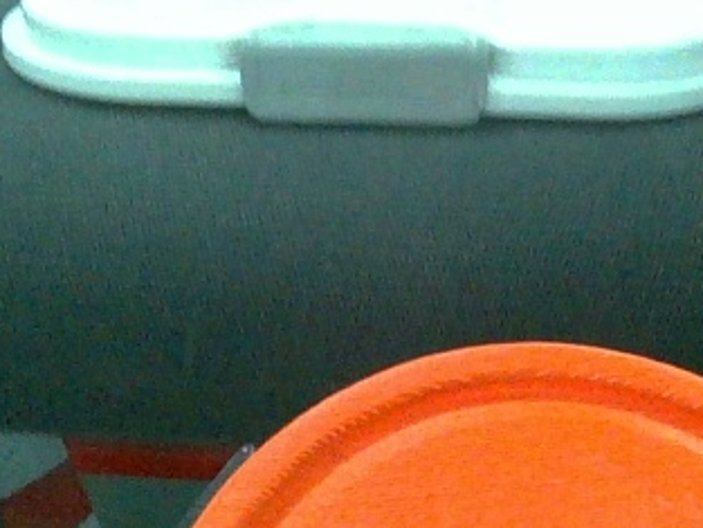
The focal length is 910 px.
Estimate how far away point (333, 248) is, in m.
0.21
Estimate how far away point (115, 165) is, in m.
0.23
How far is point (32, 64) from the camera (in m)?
0.26
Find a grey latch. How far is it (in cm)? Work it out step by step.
Pixel: (308, 73)
Edge pixels: (240, 71), (487, 76)
Size in the image = √((487 − 240)² + (76 − 71)²) = 247 px
Physical size ≈ 6.6 cm
Distance from the camera = focal length × physical size ÷ size in the image = 910 × 6.6 ÷ 247 = 24.3 cm
